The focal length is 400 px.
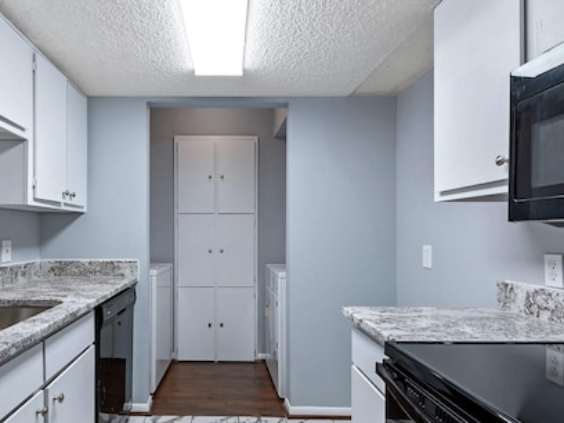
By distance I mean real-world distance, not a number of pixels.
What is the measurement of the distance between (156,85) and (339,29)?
119 cm

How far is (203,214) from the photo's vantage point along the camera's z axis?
12.5ft

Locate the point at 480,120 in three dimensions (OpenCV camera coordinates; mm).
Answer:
(618, -284, 1341)

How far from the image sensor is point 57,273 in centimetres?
255

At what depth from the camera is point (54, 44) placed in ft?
6.17

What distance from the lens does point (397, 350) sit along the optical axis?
113 centimetres

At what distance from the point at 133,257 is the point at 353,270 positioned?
150 cm

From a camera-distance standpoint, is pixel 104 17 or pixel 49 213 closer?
pixel 104 17

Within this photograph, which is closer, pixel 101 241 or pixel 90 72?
pixel 90 72

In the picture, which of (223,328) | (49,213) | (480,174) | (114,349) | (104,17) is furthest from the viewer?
(223,328)

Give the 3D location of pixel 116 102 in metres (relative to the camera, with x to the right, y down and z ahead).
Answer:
(-1.14, -0.74, 2.67)

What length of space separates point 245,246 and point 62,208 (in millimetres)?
1888

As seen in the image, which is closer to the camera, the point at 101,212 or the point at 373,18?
the point at 373,18

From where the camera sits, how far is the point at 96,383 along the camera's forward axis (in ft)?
6.13

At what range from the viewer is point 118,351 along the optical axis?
7.22ft

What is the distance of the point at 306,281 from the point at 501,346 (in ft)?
5.43

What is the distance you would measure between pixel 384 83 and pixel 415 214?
838 mm

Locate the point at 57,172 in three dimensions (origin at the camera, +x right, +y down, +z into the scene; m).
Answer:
(-1.25, -0.22, 2.13)

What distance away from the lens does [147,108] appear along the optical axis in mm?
2702

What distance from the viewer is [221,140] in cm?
386

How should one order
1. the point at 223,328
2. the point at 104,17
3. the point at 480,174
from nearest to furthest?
the point at 480,174 → the point at 104,17 → the point at 223,328

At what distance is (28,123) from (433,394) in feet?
6.39

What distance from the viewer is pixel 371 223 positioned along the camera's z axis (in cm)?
282
